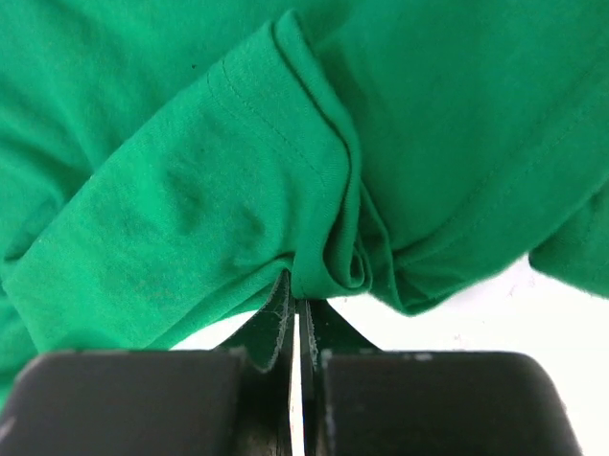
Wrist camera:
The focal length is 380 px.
<question>Can you estimate how far the point at <590, 311> is from the point at <401, 166>? Report lengths in mm. No need to be exact. Format: JSON</question>
<answer>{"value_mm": 83}</answer>
<question>Find the depth of the point at <401, 166>. Report lengths in mm. No need to be exact. Format: JSON</question>
<answer>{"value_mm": 125}</answer>
<question>Depth to the point at <376, 57>, please. Report lengths in mm. No need to be exact. Format: JSON</question>
<answer>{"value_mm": 115}</answer>
<question>Need depth of the point at <590, 311> from the camera. Report lengths in mm. No need to be exact. Format: JSON</question>
<answer>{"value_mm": 128}</answer>
<question>need distance the point at <256, 138> to the point at <409, 340>
Report lengths in mm. No need to be exact. Format: JSON</question>
<answer>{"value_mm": 99}</answer>
<question>What's the distance to the point at <256, 138> from the camera position? Report lengths in mm. No need to be exact. Format: JSON</question>
<answer>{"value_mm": 127}</answer>
<question>How far is the point at <248, 29> from where the picture was taken? Report lengths in mm. No need to be exact. Format: JSON</question>
<answer>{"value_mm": 123}</answer>
<question>Need depth of the point at <349, 87> from the camera. Report lengths in mm. No need to be exact. Format: JSON</question>
<answer>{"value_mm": 120}</answer>
